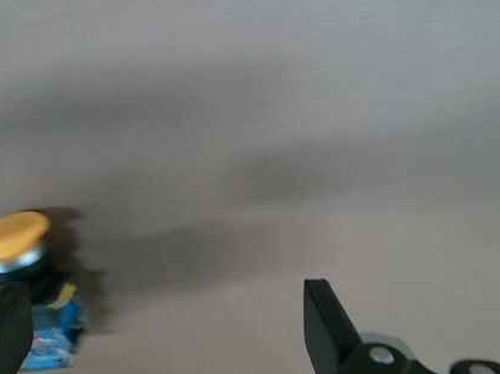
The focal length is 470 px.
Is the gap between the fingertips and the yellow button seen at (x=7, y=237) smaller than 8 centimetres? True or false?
False

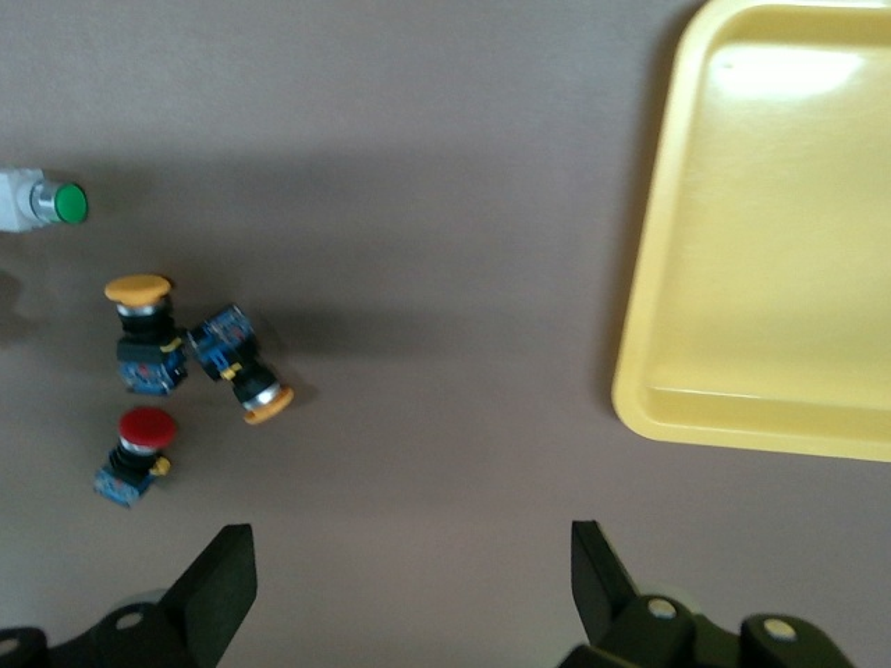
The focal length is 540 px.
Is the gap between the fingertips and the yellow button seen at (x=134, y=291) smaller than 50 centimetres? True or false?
True

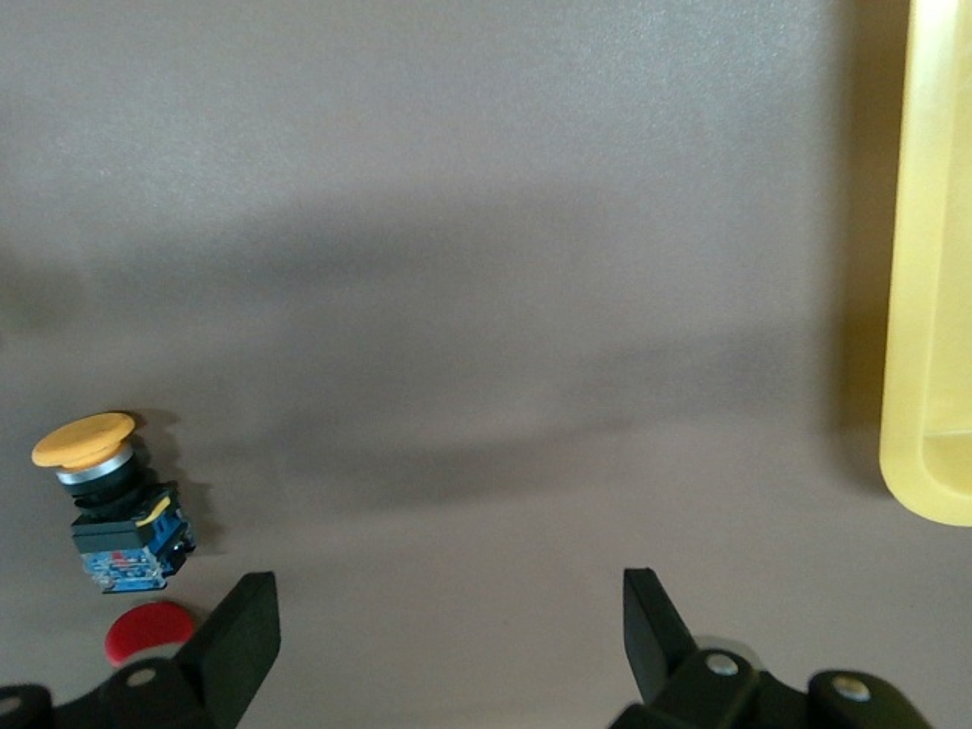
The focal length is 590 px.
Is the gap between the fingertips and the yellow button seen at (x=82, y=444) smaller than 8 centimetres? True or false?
False

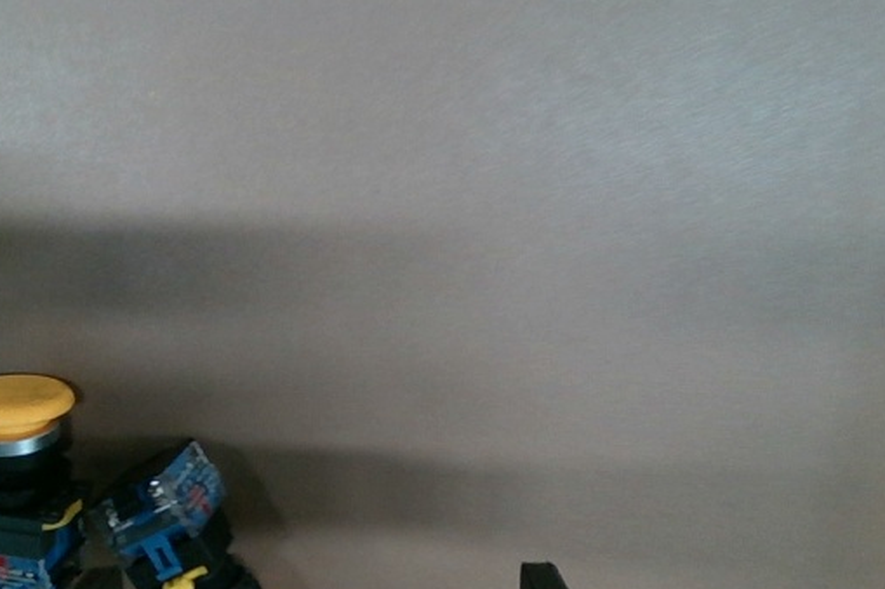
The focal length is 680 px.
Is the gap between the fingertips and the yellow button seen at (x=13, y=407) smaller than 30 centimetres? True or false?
True

